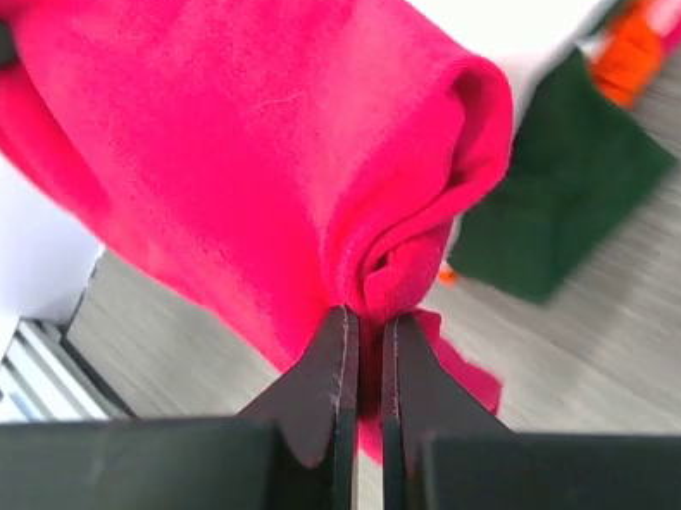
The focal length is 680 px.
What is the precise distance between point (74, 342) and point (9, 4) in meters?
0.43

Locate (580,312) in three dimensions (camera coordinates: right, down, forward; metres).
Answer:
(0.128, 0.031, 0.353)

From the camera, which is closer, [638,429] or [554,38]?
[554,38]

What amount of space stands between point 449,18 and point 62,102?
19.2 centimetres

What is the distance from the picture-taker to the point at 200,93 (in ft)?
0.59

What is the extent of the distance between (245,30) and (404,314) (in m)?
0.09

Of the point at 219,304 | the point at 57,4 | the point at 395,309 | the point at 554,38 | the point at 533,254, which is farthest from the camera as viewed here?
the point at 533,254

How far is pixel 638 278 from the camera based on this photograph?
1.105ft

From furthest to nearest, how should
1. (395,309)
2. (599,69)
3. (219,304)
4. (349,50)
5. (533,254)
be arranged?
(533,254)
(599,69)
(219,304)
(349,50)
(395,309)

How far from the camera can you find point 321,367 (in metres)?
0.11

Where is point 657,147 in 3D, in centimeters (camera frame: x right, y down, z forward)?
(16.4, -5.6, 33.6)

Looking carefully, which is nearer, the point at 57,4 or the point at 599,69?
the point at 57,4

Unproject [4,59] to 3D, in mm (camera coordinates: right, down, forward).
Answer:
(-111, -65, 230)

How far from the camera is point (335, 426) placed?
0.09 m

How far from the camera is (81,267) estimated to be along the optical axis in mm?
656

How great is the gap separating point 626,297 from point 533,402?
0.248 feet

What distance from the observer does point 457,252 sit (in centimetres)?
34.8

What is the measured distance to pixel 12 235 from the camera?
59.2 centimetres

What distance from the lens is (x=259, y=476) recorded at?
0.04 meters

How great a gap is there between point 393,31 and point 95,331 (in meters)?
0.51

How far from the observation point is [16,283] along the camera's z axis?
0.62 meters

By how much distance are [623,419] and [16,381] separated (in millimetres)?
537

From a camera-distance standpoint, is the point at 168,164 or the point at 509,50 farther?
the point at 509,50
